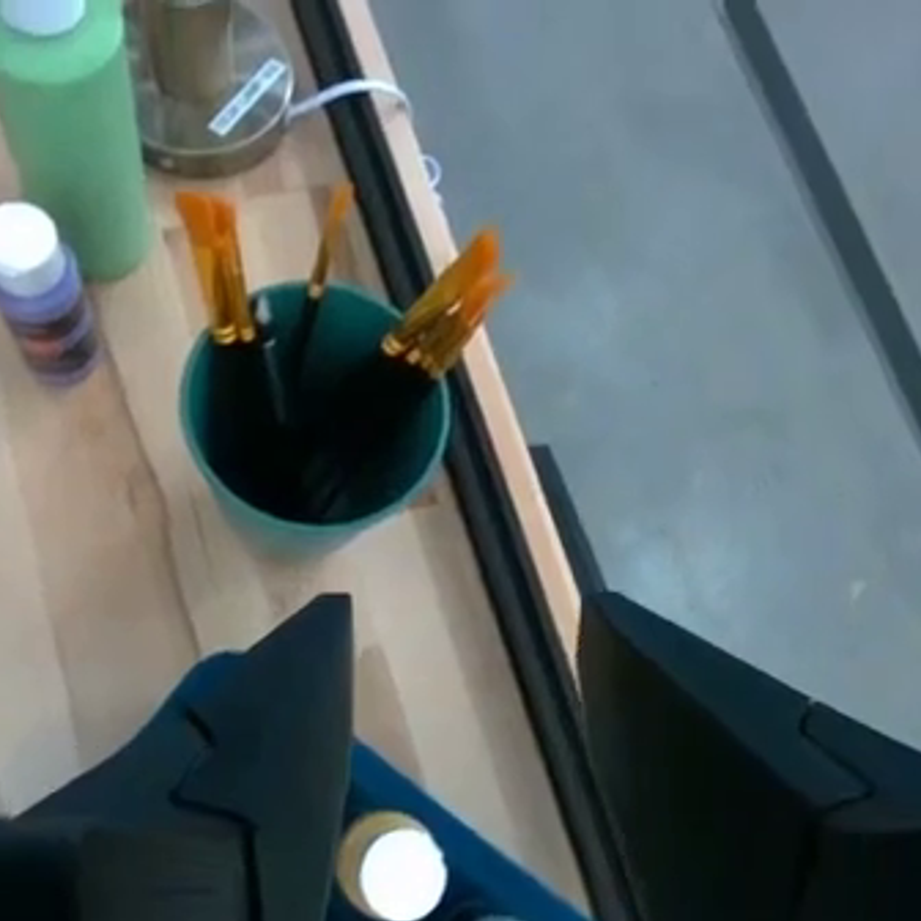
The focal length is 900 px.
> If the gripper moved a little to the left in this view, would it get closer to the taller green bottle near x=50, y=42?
Yes
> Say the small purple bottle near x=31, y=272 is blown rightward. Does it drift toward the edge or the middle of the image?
The middle
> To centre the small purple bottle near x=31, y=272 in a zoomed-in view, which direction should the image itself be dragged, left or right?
Right
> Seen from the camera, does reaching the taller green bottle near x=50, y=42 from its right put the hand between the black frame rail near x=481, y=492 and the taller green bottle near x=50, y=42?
Yes
